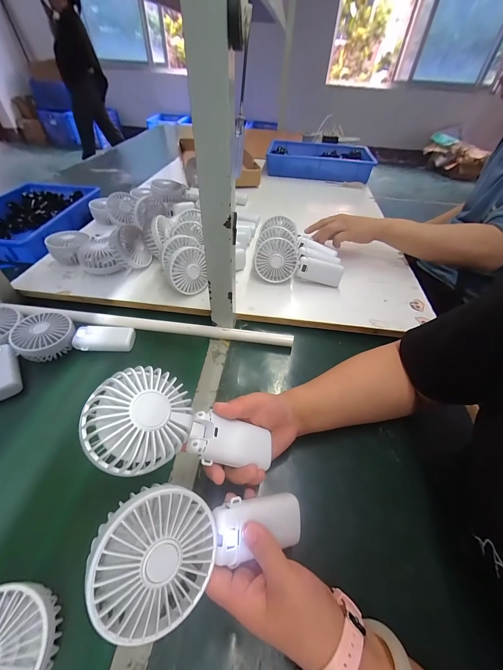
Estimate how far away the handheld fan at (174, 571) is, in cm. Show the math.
Edges: (97, 633), (294, 496)
Real span ≈ 20.4 cm
Apparent span = √((294 − 97)² + (633 − 496)²) = 240 px
Focal length ≈ 260 px
Depth = focal length × real span ÷ apparent span = 260 × 20.4 ÷ 240 = 22.1 cm
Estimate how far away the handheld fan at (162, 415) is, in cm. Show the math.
Edges: (79, 441), (268, 432)
Real span ≈ 17.9 cm
Apparent span = √((268 − 79)² + (441 − 432)²) = 189 px
Depth = focal length × real span ÷ apparent span = 260 × 17.9 ÷ 189 = 24.6 cm
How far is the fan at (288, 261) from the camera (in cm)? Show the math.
Edges: (255, 250), (337, 287)
Real span ≈ 18.8 cm
Apparent span = √((337 − 255)² + (287 − 250)²) = 90 px
Depth = focal length × real span ÷ apparent span = 260 × 18.8 ÷ 90 = 54.3 cm
